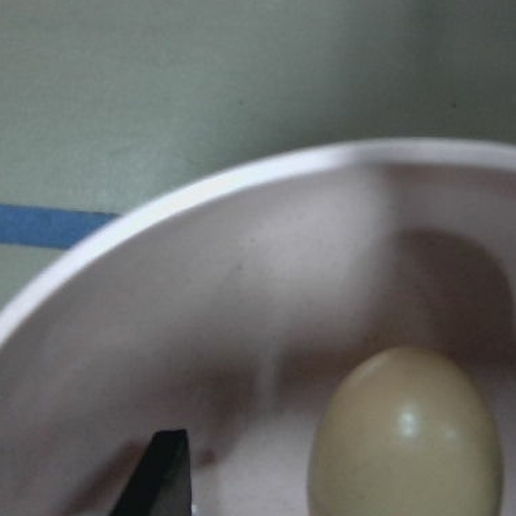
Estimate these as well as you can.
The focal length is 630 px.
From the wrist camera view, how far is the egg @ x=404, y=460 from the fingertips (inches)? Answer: About 1.3 inches straight-line.
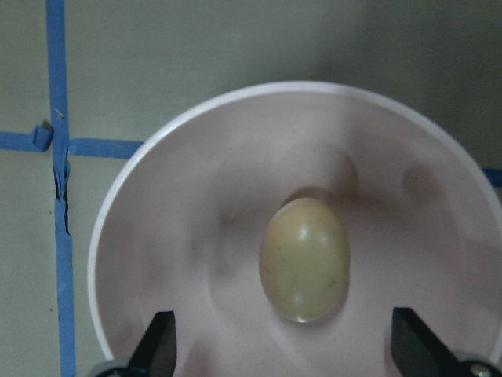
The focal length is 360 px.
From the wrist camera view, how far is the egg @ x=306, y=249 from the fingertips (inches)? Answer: About 1.3 inches straight-line.
